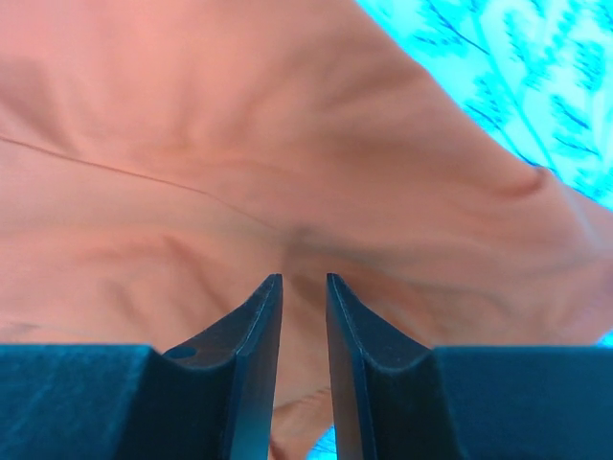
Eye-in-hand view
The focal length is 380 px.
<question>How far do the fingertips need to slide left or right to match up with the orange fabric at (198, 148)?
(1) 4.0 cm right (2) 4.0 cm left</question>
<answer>(2)</answer>
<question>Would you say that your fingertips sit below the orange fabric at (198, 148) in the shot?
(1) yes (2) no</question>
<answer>(1)</answer>
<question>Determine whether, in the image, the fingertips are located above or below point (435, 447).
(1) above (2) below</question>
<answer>(1)</answer>
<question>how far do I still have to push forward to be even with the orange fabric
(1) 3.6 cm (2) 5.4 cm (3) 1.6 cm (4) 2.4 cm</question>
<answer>(1)</answer>
